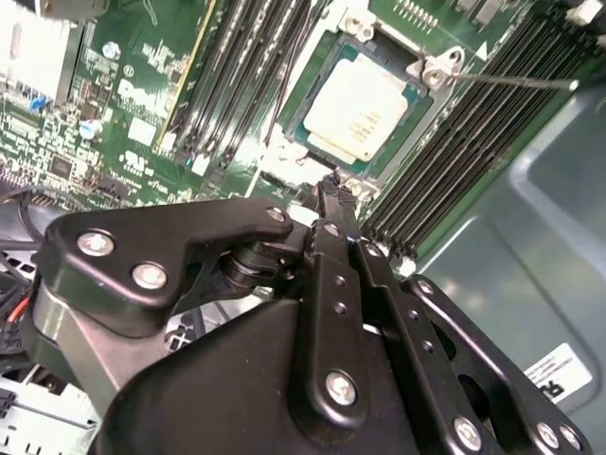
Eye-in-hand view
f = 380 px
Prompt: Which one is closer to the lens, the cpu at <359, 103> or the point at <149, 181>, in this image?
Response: The cpu at <359, 103>.

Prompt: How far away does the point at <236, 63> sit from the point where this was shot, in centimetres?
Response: Somewhere near 18.4 cm.

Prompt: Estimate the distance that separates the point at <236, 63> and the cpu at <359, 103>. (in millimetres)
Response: 64 mm or so.

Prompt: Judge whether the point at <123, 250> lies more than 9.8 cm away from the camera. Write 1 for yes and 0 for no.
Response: 0

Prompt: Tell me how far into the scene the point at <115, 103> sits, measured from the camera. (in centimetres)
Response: I'd estimate 20.0 cm.

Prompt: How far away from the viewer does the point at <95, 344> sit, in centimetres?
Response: Roughly 6.3 cm from the viewpoint.

